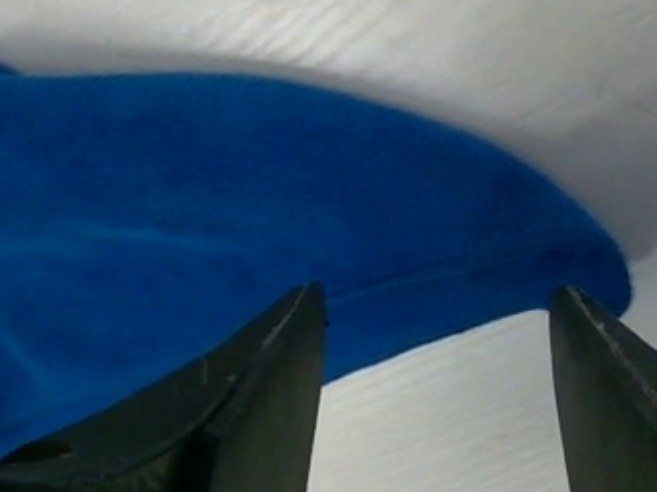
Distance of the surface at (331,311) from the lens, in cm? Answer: 19.7 cm
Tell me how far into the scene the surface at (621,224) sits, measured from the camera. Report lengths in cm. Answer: 16.4 cm
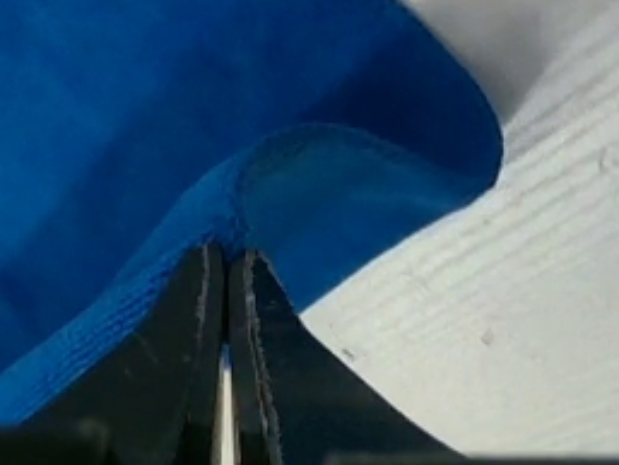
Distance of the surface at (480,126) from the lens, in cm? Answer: 20.5 cm
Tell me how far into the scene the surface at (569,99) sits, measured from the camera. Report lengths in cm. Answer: 19.7 cm
